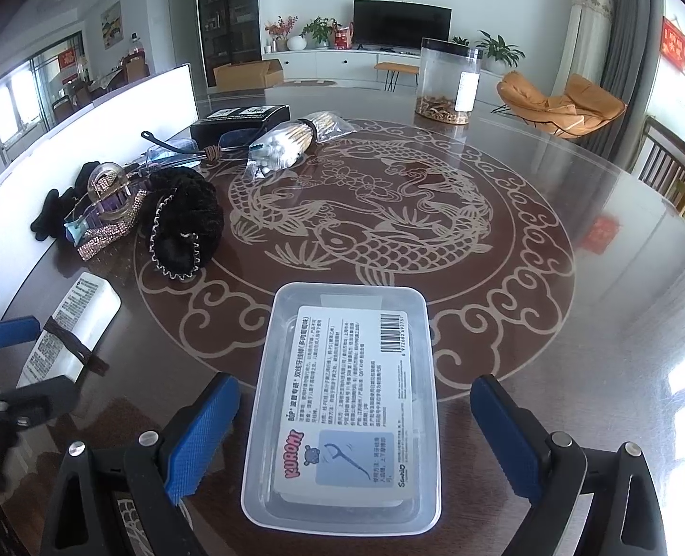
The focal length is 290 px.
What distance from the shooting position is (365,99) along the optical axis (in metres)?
0.402

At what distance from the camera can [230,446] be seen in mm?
100

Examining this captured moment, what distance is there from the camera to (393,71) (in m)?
2.077

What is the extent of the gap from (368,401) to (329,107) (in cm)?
40.0

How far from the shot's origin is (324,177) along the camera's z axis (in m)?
0.228

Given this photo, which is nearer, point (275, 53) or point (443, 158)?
point (443, 158)

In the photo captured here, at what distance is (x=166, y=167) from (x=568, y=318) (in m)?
0.299

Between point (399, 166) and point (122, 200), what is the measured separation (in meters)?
0.226

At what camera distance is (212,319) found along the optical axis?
14.0 cm

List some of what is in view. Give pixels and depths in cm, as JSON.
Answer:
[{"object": "printed label", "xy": [347, 410], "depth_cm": 8.7}]

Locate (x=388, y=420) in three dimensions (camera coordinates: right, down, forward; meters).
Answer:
(0.014, 0.045, 0.085)

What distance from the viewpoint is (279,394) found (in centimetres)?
9.2

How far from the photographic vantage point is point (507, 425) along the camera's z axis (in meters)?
0.073

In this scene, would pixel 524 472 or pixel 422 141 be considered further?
pixel 422 141

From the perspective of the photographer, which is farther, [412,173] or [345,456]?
[412,173]

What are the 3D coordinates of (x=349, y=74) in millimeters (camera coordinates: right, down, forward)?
(50, -1898, 2244)

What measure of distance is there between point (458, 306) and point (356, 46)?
299.9 centimetres

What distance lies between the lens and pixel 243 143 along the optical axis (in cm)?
23.9
